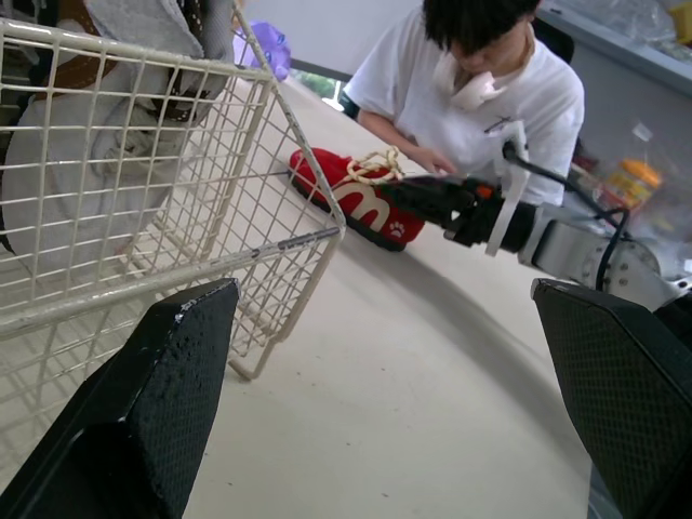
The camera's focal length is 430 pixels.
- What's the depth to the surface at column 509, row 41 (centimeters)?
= 80.9
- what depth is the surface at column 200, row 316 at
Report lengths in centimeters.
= 7.7
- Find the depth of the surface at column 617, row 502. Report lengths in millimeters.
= 67
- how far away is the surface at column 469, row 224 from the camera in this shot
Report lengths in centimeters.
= 37.9
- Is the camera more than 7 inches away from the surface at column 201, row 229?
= Yes.
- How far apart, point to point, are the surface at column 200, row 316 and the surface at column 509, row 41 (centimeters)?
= 91.2
